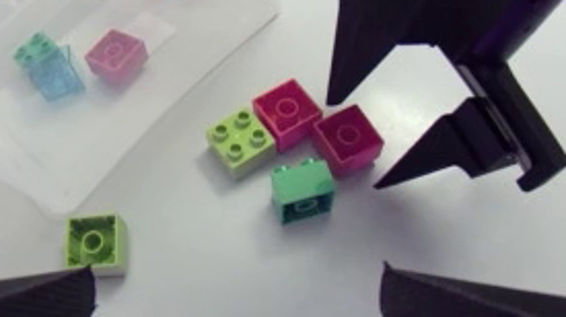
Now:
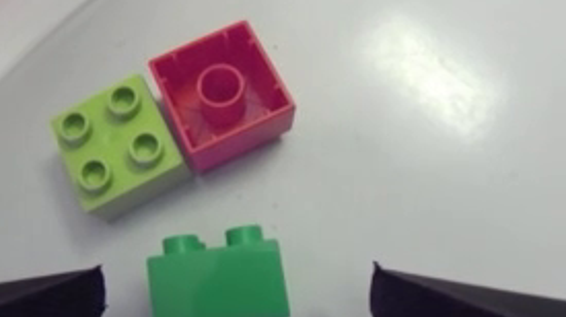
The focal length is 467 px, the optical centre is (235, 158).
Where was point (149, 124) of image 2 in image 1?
[257, 126]
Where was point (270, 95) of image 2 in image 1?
[310, 108]
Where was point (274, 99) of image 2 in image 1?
[312, 109]
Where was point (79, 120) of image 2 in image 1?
[223, 128]
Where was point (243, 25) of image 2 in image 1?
[293, 81]
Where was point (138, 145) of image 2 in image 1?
[255, 135]
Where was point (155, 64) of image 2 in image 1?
[255, 101]
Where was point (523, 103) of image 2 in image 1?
[438, 102]
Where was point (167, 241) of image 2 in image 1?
[277, 169]
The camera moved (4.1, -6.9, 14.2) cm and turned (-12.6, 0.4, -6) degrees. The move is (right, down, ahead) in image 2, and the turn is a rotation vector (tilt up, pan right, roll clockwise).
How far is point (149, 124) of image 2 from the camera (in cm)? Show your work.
Match in image 1: (257, 126)
Lens distortion: small
Corrected for the turn = (257, 126) rotated by (12.6, -0.4, 6) degrees = (263, 22)
Shift in x = 263 - 149 = 114 px
Pixels from centre = 263 - 235 = 28 px
Depth = (focal length * move right - pixels from centre * move ahead) / shift = (467 * 4.1 - 28 * 14.2) / 114 = (1914.7 - 397.6) / 114 = 1517.1 / 114 = 13.3 cm
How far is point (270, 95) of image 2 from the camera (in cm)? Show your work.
Match in image 1: (310, 108)
Lens distortion: small
Corrected for the turn = (310, 108) rotated by (12.6, -0.4, 6) degrees = (321, 9)
Shift in y = 9 - 95 = -86 px
Pixels from centre = 9 - 158 = -149 px
Depth = (focal length * move down - pixels from centre * move ahead) / shift = (467 * (-6.9) - (-149) * 14.2) / (-86) = (-3222.3 - (-2115.8)) / (-86) = -1106.5 / (-86) = 12.9 cm
